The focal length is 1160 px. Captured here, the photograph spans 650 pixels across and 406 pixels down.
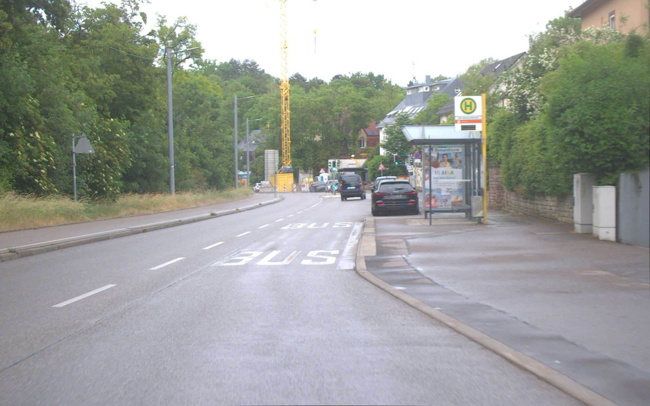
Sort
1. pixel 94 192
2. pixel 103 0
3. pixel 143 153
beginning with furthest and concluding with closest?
pixel 103 0, pixel 143 153, pixel 94 192

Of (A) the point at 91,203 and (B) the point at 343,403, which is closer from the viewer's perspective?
(B) the point at 343,403

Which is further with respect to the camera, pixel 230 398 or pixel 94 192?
pixel 94 192

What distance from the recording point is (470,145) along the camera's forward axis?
36006 millimetres

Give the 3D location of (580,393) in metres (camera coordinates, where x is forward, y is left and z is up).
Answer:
(7.96, -1.77, -1.33)

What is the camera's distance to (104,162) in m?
50.4

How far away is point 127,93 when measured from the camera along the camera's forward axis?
64.8 metres

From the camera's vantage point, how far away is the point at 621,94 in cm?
2313

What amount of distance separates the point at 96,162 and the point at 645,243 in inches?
1265

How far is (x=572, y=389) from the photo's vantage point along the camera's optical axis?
8.10m

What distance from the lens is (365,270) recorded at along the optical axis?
18.6 metres

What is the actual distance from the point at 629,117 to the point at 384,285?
9264 mm

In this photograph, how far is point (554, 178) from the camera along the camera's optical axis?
32.1 m

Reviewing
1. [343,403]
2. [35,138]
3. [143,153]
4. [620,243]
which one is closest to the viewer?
[343,403]

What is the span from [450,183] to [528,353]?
87.5ft

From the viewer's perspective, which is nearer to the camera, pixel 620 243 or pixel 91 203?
pixel 620 243

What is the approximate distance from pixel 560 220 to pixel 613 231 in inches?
238

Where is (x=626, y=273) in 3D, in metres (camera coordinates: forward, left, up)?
(16.09, -4.22, -1.03)

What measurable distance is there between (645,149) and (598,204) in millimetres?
2086

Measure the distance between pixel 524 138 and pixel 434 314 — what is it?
2510 centimetres

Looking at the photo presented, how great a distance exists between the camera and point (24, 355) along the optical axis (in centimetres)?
997

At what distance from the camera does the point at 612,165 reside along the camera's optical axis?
78.1ft

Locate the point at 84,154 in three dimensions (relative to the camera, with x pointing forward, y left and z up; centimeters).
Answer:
(4248, 874, 163)
